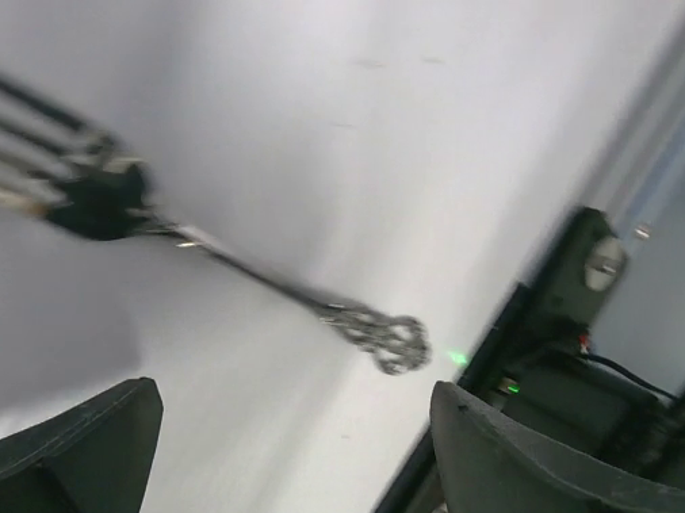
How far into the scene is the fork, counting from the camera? 126 millimeters
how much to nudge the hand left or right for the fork 48 millimeters to the left
